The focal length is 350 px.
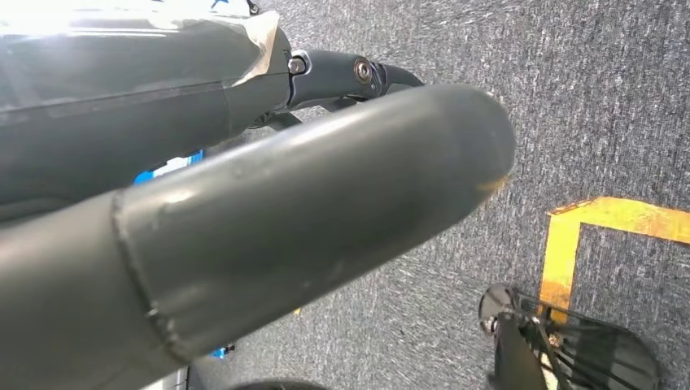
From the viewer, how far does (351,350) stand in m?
0.831

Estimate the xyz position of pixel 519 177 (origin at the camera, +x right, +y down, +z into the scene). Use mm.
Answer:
(270, -23, 542)

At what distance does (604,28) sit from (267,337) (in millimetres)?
1138

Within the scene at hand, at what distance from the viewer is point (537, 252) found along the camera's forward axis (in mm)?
522

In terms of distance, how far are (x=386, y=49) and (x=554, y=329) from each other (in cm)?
60.0

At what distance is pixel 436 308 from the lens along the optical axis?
25.76 inches

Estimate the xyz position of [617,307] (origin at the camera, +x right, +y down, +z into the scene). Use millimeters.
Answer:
(352, 149, 448)

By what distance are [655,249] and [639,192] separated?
0.232 feet

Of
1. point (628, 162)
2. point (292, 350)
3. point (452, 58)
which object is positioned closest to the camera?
point (628, 162)

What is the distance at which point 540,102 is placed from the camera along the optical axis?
1.705 ft

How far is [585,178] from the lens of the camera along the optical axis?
47.6 centimetres

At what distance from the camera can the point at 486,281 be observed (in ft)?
1.911

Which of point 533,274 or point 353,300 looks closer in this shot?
point 533,274

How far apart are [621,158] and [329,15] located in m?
0.726

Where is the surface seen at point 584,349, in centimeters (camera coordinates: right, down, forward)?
(31.6, 20.9, 46.0)

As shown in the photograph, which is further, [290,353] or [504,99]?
[290,353]

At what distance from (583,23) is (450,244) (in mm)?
386

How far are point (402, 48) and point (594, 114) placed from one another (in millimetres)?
383

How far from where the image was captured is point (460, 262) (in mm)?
618

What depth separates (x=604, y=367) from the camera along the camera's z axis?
1.447 feet

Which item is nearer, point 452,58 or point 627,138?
point 627,138

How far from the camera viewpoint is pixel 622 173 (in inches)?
17.56

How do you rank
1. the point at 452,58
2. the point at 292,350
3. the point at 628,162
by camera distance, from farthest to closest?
the point at 292,350, the point at 452,58, the point at 628,162
